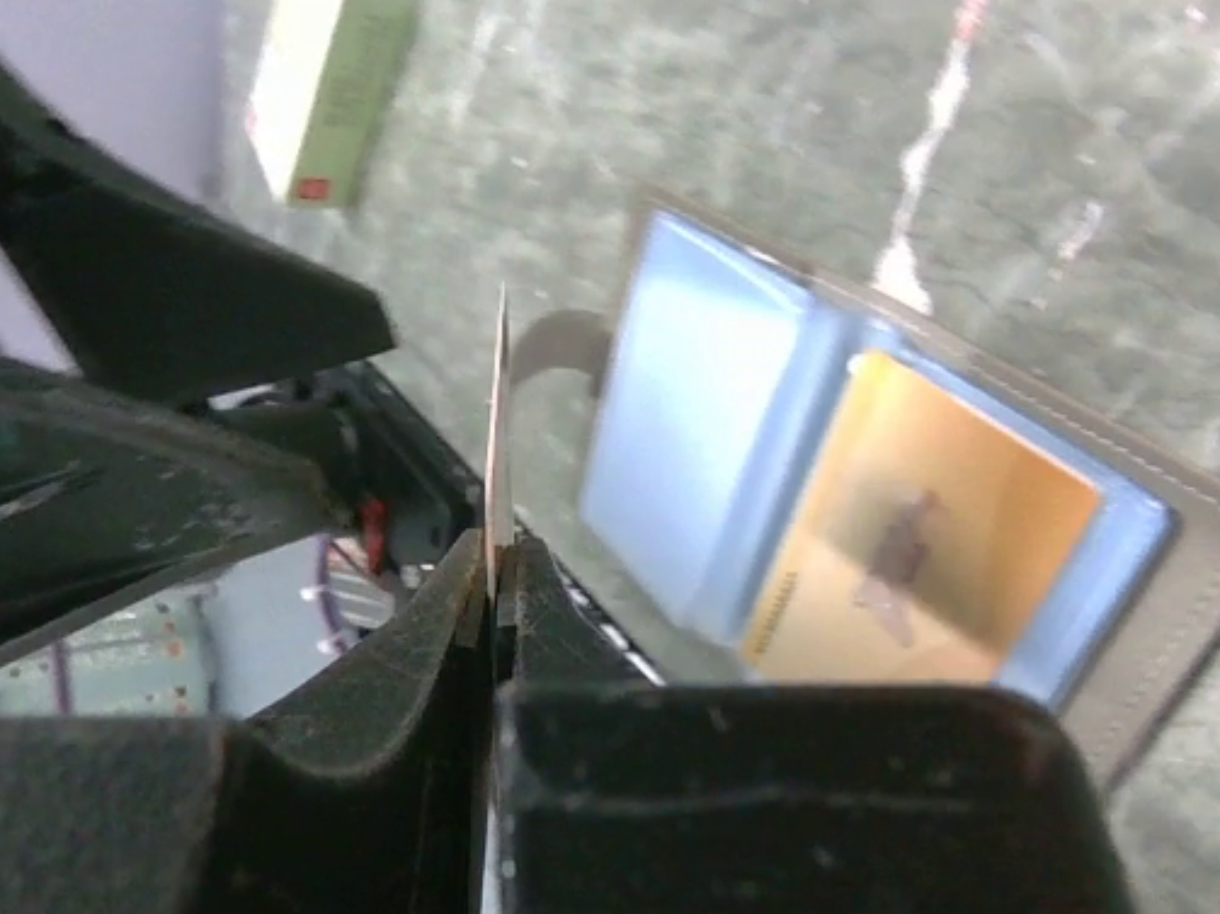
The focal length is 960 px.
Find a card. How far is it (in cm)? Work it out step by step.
Location: (937, 529)
Edges: (801, 502), (1028, 622)
Size in the image = sqrt((1028 - 801)**2 + (622 - 502)**2) = 257 px
True size ~ 5.3 cm
Depth = focal length * true size / size in the image = 960 * 5.3 / 257 = 19.8 cm
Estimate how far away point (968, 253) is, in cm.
18.4
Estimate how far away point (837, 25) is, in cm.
20.3
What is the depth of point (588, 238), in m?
0.287
